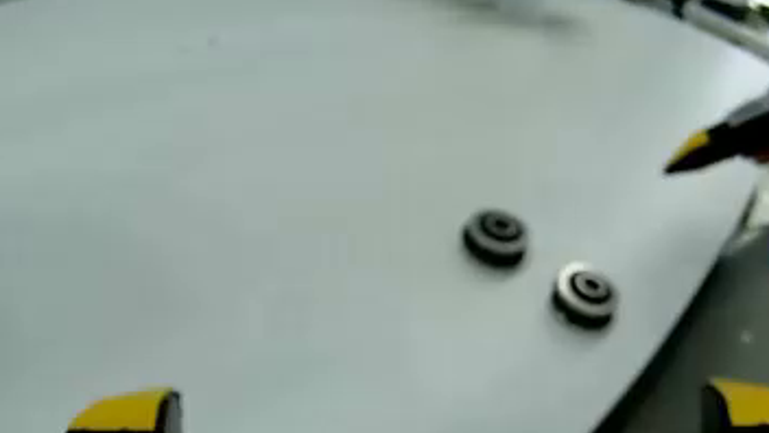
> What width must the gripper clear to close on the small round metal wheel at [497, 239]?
4.1cm
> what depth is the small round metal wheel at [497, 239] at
28.7cm
